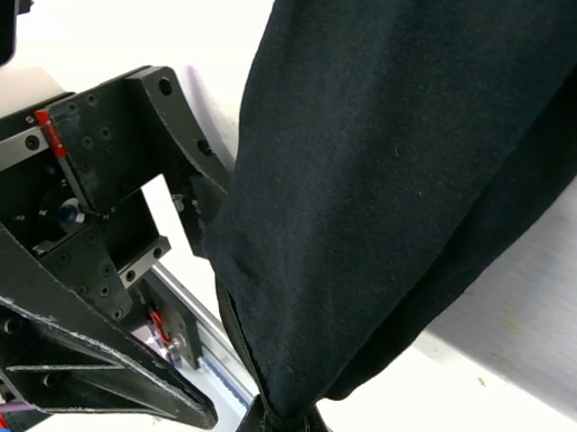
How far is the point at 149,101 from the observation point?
0.192 meters

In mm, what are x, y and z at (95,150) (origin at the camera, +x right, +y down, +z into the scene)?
(-82, -28, 185)

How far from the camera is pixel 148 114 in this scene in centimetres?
19.7

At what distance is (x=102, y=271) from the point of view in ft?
0.603

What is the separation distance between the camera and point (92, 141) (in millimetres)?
184

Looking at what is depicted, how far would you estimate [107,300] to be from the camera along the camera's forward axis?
0.609ft

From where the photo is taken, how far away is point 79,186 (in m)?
0.179

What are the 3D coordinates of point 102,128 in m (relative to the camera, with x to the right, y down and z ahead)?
(-0.080, -0.038, 0.188)

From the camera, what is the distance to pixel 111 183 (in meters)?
0.191

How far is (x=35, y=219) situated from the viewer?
17.1cm

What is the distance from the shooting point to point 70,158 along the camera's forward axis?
178 mm
